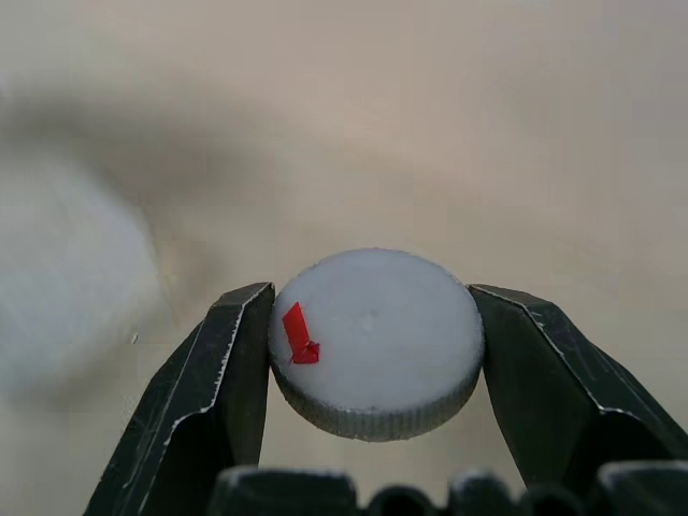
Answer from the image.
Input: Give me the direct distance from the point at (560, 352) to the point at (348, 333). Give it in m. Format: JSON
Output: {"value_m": 0.038}
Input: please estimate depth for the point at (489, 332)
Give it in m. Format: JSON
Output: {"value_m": 0.088}
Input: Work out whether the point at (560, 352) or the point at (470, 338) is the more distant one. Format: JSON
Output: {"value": "point at (470, 338)"}
